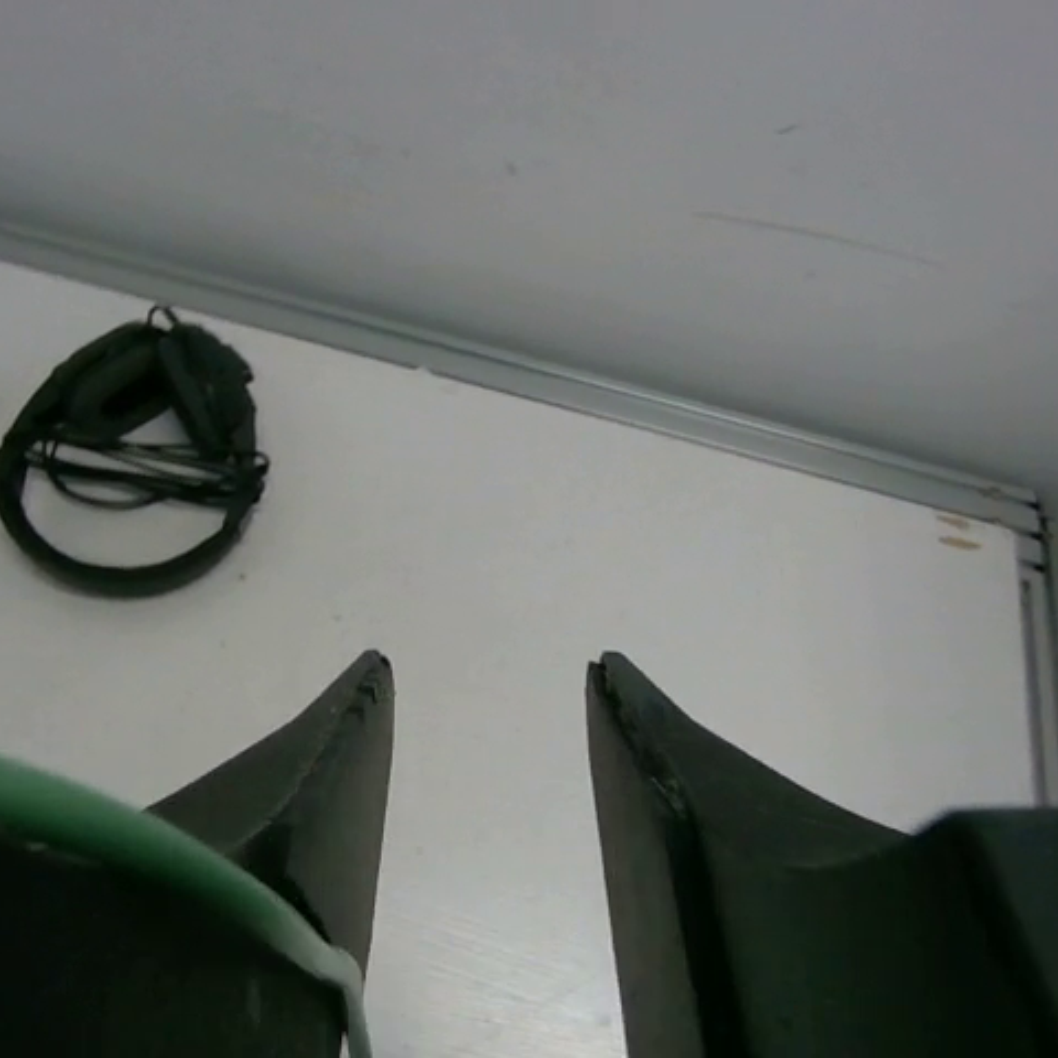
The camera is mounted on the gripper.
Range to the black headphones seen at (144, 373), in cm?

About 57 centimeters.

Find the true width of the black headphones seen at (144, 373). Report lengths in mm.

The black headphones seen at (144, 373): about 182 millimeters.

